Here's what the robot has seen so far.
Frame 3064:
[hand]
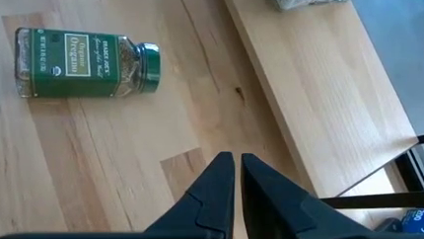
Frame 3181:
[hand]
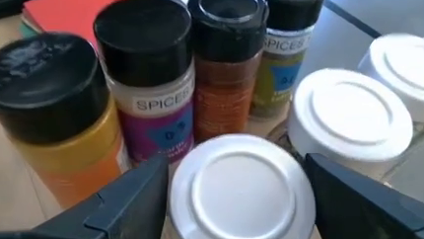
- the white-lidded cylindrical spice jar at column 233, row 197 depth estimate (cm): 9.1
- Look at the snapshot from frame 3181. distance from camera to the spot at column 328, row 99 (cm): 12.3
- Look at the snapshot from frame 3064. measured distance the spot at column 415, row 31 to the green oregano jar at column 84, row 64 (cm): 255.6
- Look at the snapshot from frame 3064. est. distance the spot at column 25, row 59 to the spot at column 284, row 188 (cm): 21.4
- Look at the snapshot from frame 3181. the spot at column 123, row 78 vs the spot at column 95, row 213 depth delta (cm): 7.7
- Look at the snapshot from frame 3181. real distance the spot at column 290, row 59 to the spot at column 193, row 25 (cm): 7.5
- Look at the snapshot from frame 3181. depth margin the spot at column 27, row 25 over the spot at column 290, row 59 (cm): 17.0
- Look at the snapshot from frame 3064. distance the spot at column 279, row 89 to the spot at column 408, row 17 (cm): 241.3
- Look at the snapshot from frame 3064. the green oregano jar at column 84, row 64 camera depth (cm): 23.8
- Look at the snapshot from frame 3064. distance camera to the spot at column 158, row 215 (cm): 27.5
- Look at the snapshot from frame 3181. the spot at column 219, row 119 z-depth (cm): 20.6
